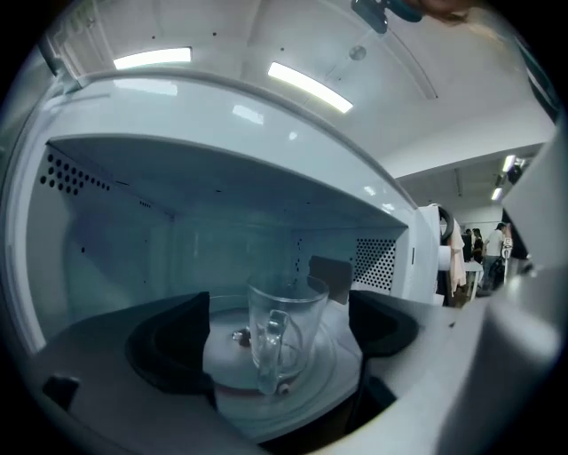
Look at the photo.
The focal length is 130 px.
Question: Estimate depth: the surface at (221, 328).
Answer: The depth is 16.6 cm.

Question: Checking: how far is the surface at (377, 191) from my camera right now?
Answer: It's about 8.1 cm away.

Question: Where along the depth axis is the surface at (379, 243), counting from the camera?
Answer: It's roughly 15.8 cm from the lens.

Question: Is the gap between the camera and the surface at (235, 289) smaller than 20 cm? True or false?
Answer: false

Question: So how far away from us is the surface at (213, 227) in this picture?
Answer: About 26.1 cm.

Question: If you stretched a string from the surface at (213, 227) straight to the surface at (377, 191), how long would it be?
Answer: Close to 27.9 cm.

